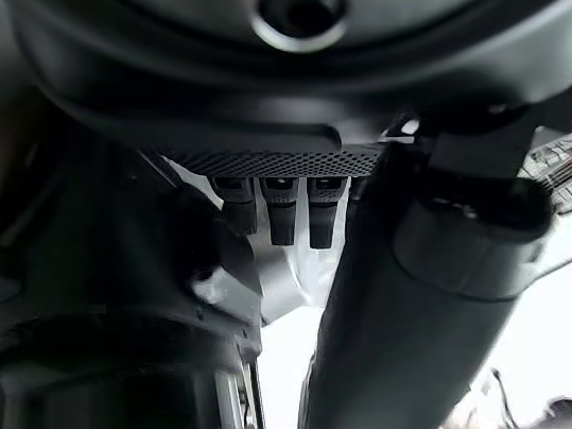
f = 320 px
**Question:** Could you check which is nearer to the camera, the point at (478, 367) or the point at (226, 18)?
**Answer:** the point at (226, 18)

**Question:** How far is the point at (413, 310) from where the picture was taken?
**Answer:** 6.8 centimetres

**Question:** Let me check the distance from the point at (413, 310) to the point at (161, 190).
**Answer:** 9.2 centimetres

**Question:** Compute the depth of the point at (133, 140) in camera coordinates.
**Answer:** 6.7 centimetres

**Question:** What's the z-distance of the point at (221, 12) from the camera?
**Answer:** 4.7 centimetres

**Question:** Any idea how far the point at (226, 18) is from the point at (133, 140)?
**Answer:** 3.2 centimetres

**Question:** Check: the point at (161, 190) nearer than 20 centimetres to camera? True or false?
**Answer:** true

